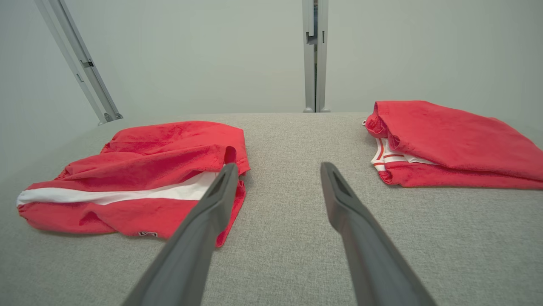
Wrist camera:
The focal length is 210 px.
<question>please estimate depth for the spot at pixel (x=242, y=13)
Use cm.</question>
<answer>70.8 cm.</answer>
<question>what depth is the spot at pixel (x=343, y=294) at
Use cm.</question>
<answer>17.3 cm.</answer>
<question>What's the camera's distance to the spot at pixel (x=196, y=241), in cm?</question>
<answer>6.7 cm.</answer>
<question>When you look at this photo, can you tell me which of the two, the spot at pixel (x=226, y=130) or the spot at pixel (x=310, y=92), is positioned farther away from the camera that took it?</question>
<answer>The spot at pixel (x=310, y=92).</answer>
